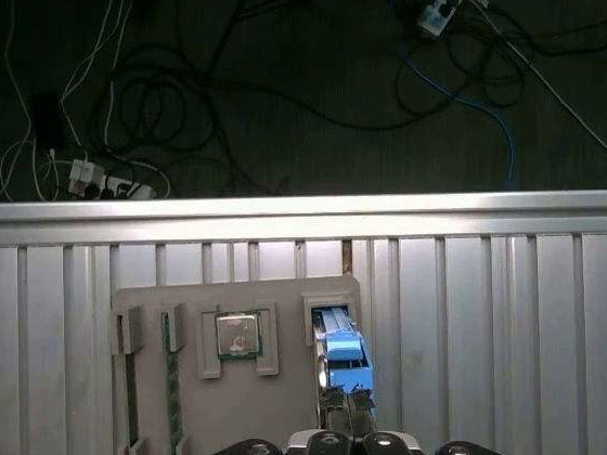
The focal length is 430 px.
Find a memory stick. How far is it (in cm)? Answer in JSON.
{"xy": [168, 374], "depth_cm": 33.0}
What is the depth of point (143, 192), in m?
1.180
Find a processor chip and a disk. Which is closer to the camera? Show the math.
Processor chip: at (237, 334), depth: about 34.1 cm
Disk: at (340, 348), depth: about 20.0 cm
Compare the depths: 20.0 < 34.1
Closer to the camera: disk
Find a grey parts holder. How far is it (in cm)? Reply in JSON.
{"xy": [276, 406], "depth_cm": 35.2}
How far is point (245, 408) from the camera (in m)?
0.352
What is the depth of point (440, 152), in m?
1.186
